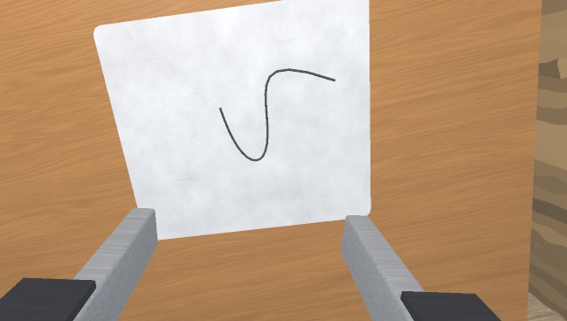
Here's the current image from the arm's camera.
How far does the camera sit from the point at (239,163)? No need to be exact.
39 centimeters
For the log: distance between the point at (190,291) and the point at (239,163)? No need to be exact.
24 centimeters
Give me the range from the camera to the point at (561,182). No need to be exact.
58 centimeters
